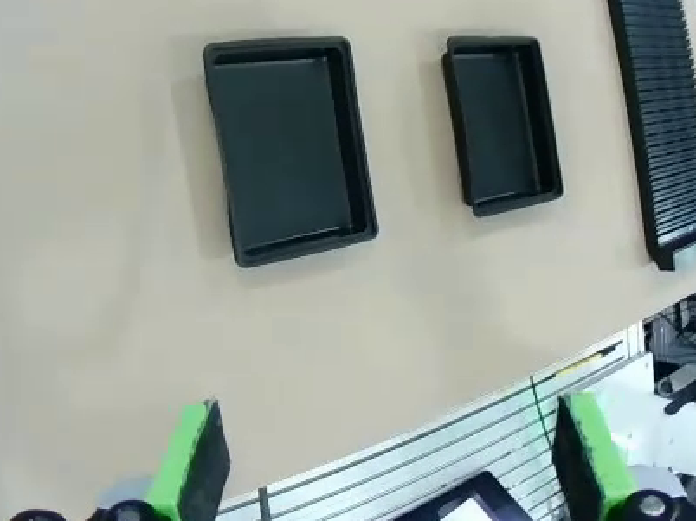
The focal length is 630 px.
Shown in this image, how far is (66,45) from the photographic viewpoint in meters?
0.46

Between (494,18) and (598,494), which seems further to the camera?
(494,18)

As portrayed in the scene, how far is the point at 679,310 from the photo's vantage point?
6.596ft

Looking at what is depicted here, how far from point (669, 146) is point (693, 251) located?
0.517ft

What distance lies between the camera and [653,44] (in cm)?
78.6

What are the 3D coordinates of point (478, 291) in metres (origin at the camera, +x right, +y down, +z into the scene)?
(0.143, 0.035, 0.676)

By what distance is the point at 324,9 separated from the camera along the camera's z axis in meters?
0.57

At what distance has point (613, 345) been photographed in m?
1.00

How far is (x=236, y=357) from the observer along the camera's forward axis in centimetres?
54.9

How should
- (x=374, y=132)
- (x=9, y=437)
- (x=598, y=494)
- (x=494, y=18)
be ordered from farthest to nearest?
(x=494, y=18)
(x=374, y=132)
(x=9, y=437)
(x=598, y=494)

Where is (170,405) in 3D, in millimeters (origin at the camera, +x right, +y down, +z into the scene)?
(-156, 128, 522)

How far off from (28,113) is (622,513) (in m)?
0.50

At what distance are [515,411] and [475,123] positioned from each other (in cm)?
45.8

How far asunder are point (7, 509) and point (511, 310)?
56.5 centimetres

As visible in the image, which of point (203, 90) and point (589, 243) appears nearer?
point (203, 90)

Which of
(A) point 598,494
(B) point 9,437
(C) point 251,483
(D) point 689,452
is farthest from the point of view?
(D) point 689,452

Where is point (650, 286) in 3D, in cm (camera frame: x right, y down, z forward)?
(43.6, 4.3, 83.2)

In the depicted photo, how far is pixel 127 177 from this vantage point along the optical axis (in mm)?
495

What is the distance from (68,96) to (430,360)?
0.44 metres

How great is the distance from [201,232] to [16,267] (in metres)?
0.16

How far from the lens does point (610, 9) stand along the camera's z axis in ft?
2.52

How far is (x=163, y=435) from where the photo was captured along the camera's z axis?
520 millimetres

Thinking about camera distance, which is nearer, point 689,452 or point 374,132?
point 374,132
